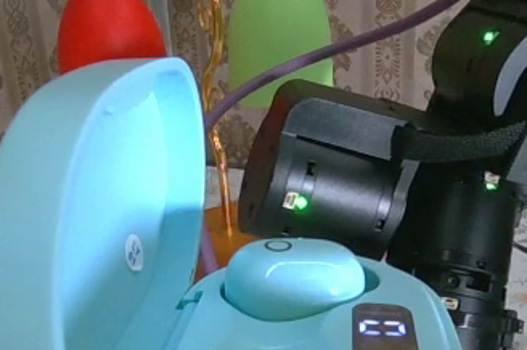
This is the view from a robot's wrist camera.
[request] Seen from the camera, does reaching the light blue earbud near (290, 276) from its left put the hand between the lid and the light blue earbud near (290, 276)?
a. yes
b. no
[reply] a.
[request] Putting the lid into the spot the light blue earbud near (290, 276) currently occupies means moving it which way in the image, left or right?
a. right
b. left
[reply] a.
